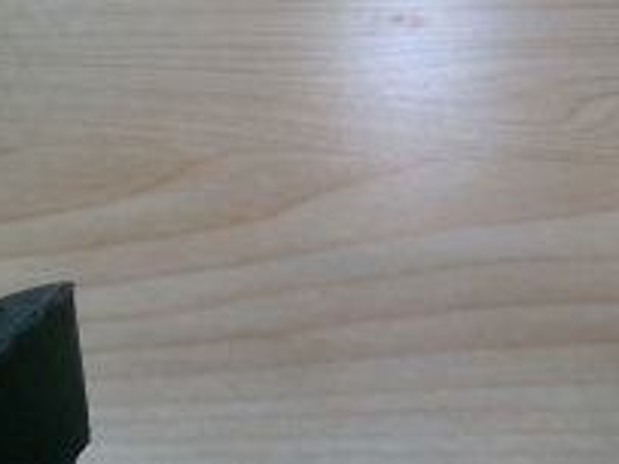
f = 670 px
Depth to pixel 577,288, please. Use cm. 13.7cm.
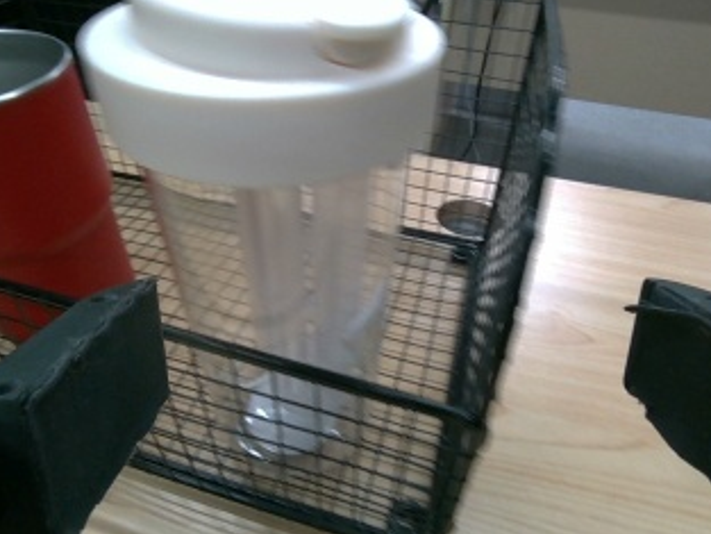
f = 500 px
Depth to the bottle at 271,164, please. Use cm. 10.0cm.
